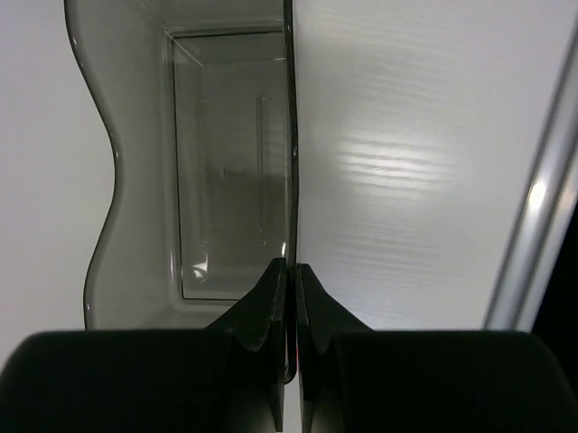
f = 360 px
Find the depth of the spot at pixel [370, 309]. [cm]
~21.4 centimetres
Find the depth of the spot at pixel [4, 188]. [cm]
~20.7 centimetres
Find the depth of the spot at pixel [509, 192]. [cm]
~19.3 centimetres
Find the depth of the spot at pixel [312, 192]. [cm]
~19.8 centimetres
